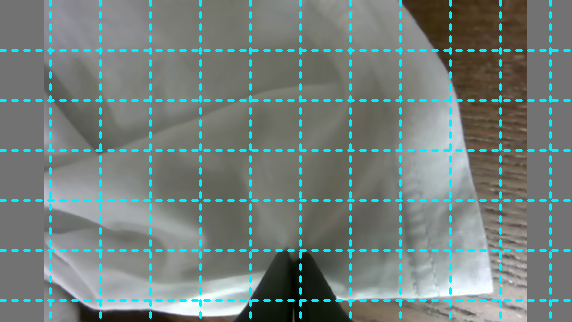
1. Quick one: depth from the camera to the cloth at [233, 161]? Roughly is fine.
10 centimetres.
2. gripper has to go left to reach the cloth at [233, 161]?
yep
